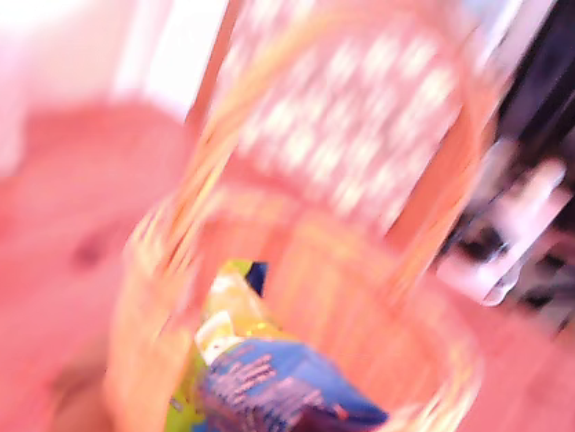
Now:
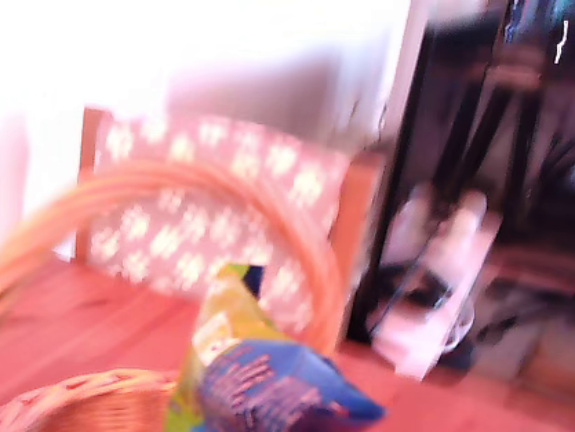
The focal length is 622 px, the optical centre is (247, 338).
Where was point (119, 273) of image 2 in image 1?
hidden
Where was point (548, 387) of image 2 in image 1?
hidden
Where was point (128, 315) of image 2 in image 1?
[235, 179]
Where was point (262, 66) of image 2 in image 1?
out of view
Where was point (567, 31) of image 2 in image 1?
out of view
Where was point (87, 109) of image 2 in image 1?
out of view
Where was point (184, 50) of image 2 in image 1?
out of view
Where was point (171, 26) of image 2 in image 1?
out of view
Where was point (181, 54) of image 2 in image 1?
out of view
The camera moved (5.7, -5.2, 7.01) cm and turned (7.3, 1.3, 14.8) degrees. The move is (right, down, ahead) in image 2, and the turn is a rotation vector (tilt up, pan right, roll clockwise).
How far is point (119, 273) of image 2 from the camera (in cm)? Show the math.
In image 1: hidden, so can't triangulate
Depth ≈ 69.4 cm
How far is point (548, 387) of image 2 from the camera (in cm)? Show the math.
In image 1: hidden, so can't triangulate
Depth ≈ 156.1 cm
